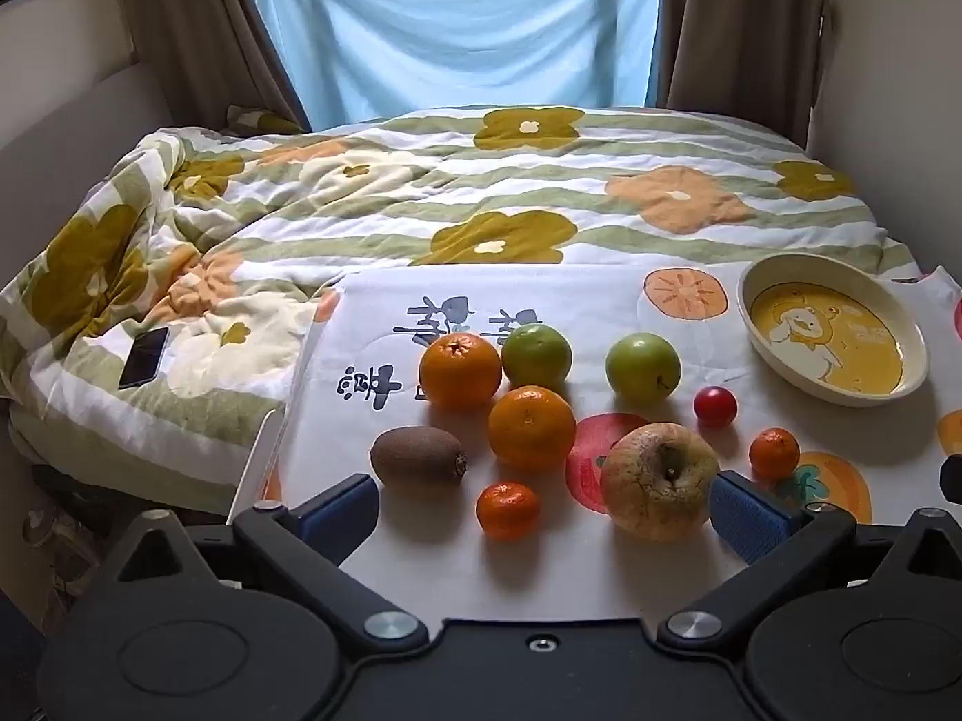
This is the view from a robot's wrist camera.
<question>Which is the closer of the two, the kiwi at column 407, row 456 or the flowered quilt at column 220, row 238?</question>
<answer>The kiwi is closer.</answer>
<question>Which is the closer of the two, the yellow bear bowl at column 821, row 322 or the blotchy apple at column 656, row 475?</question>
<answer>The blotchy apple is closer.</answer>
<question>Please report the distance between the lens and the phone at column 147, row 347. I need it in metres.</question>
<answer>0.687 metres.</answer>
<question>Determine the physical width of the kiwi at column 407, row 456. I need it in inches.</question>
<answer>Looks like 1.6 inches.</answer>
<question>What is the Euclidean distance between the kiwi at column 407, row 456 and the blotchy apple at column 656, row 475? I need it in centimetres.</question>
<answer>Somewhere around 15.1 centimetres.</answer>
